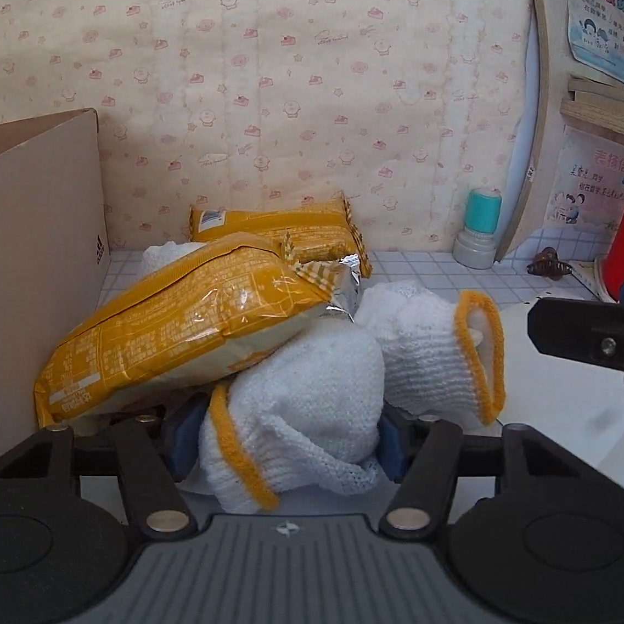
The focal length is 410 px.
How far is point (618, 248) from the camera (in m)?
0.239
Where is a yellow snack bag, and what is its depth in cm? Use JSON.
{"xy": [183, 332], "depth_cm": 12.5}
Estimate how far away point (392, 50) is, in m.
0.236
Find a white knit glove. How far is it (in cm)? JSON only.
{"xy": [303, 414], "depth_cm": 11.3}
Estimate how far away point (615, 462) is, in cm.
13.9
